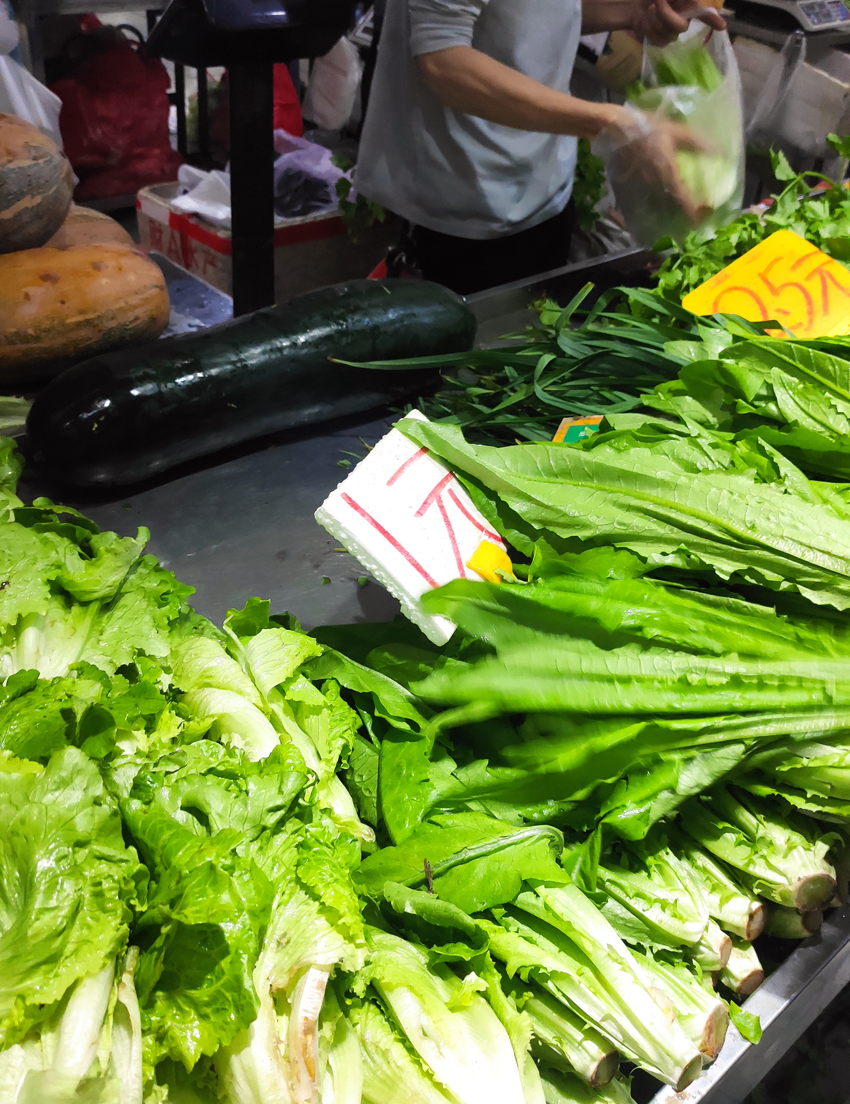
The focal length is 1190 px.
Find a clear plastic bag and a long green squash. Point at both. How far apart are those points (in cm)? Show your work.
Clear plastic bag: pixel (702, 120), depth ≈ 173.7 cm
Long green squash: pixel (243, 379), depth ≈ 147.5 cm
Difference across the image ≈ 75.4 cm
Depth difference = 173.7 − 147.5 = 26.2 cm
Total distance = √(difference across the image² + depth difference²) = √(75.4² + 26.2²) = 79.8 cm
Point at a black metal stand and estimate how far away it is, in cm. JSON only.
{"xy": [252, 186], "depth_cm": 162.6}
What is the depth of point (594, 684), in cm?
99.4
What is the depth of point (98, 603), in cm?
105.2
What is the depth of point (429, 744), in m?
1.01
